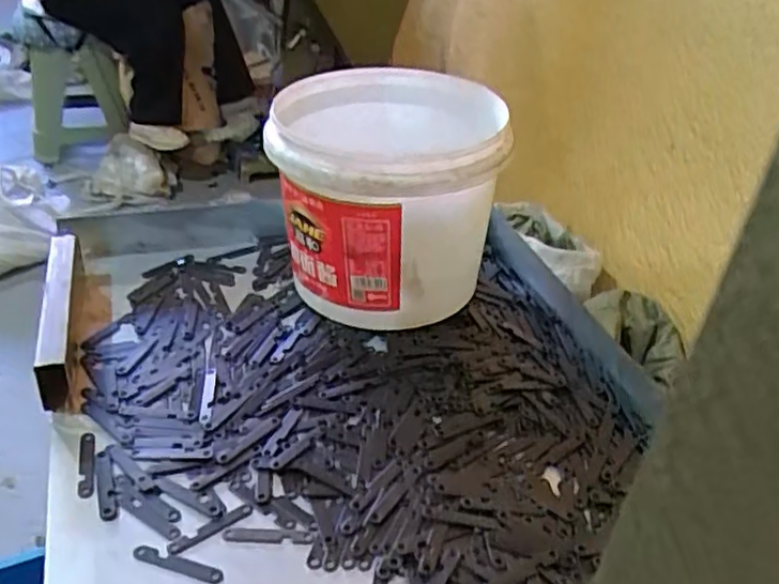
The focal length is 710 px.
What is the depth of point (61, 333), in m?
0.519
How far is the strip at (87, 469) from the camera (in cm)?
44.1
